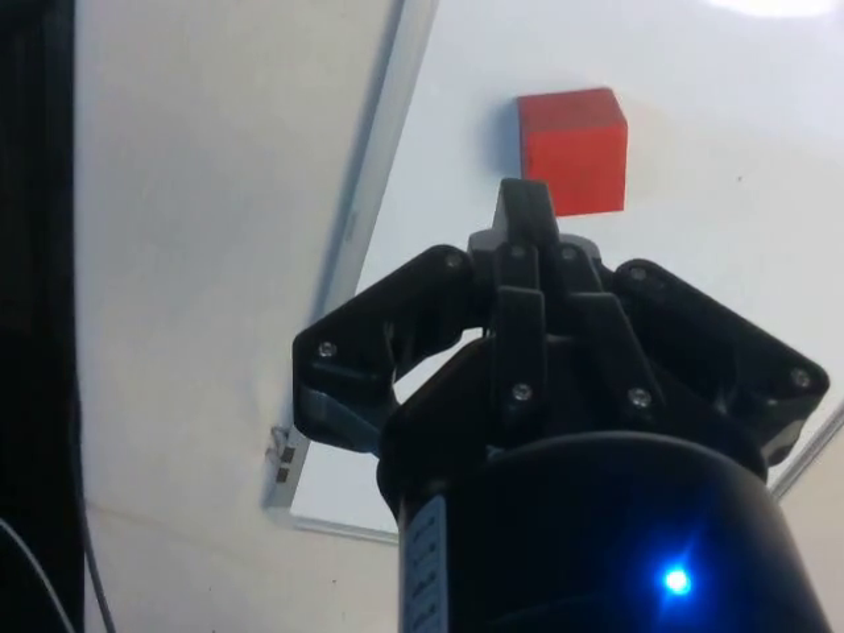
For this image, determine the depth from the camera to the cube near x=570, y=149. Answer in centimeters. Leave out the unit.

39.7

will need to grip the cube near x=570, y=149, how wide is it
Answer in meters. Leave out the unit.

0.051

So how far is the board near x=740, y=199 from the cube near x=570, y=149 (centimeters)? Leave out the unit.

14.0

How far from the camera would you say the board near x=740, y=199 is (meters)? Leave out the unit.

0.477

